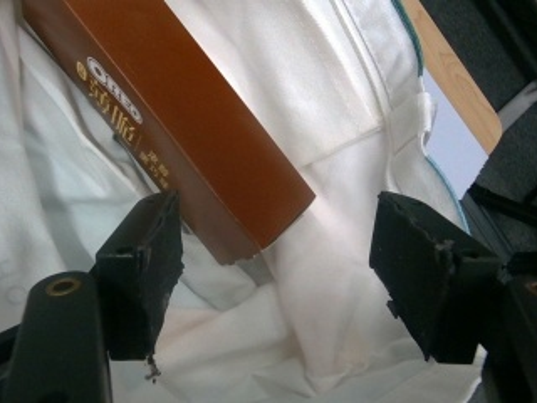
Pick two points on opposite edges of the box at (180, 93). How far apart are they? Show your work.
Physical span ≈ 6.8 cm
Opposite edges: (122, 141), (215, 66)
Span in the image = √((215 - 122)² + (141 - 66)²) = 119 px
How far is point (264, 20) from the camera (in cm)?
22.8
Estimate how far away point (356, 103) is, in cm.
22.2
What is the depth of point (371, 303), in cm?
21.2
